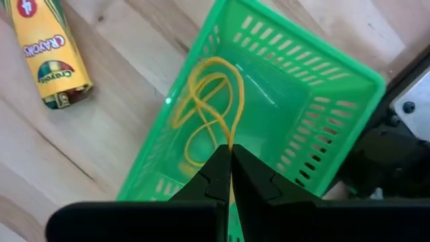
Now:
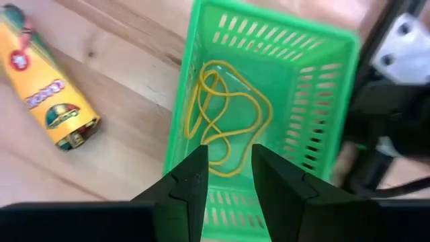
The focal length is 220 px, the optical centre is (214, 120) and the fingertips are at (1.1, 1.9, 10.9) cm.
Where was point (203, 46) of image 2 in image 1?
[221, 43]
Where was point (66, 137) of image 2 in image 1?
[53, 95]
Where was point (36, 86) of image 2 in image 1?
[37, 36]
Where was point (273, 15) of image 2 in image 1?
[301, 31]
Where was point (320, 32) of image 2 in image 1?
[346, 64]
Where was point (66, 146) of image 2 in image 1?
[52, 104]
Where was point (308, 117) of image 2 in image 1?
[306, 149]
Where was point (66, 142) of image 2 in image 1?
[52, 100]
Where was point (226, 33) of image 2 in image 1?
[247, 36]
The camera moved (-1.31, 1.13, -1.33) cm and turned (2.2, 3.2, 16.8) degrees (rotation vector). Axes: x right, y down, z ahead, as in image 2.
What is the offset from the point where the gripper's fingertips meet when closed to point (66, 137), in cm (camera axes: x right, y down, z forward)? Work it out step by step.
In image 1: (53, 95)
Lens distortion: small
Corrected for the turn = (53, 95) rotated by (-2.2, -3.2, -16.8) degrees = (34, 154)
Disparity in x = 34 - 66 = -32 px
Pixels from centre = 34 - 214 = -180 px
Depth = (focal length * move right - pixels from centre * move ahead) / disparity = (220 * (-1.31) - (-180) * (-1.33)) / (-32) = (-288.2 - 239.4) / (-32) = -527.6 / (-32) = 16.5 cm
Right of the camera ≈ -11.3 cm
Down from the camera ≈ 1.3 cm
Offset = (right, down, depth) - fingertips = (-11.3, 1.3, 16.5) - (1.1, 1.9, 10.9) = (-12.4, -0.6, 5.6) cm
Would closing now pinch that exact spot? no
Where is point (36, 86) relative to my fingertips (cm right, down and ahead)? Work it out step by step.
In image 1: (37, 36)
Lens distortion: small
Corrected for the turn = (37, 36) rotated by (-2.2, -3.2, -16.8) degrees = (1, 100)
Disparity in x = 1 - 36 = -35 px
Pixels from centre = 1 - 214 = -213 px
Depth = (focal length * move right - pixels from centre * move ahead) / disparity = (220 * (-1.31) - (-213) * (-1.33)) / (-35) = (-288.2 - 283.29) / (-35) = -571.49 / (-35) = 16.3 cm
Right of the camera ≈ -13.4 cm
Down from the camera ≈ -2.6 cm
Offset = (right, down, depth) - fingertips = (-13.4, -2.6, 16.3) - (1.1, 1.9, 10.9) = (-14.5, -4.5, 5.4) cm
Would closing now pinch that exact spot? no
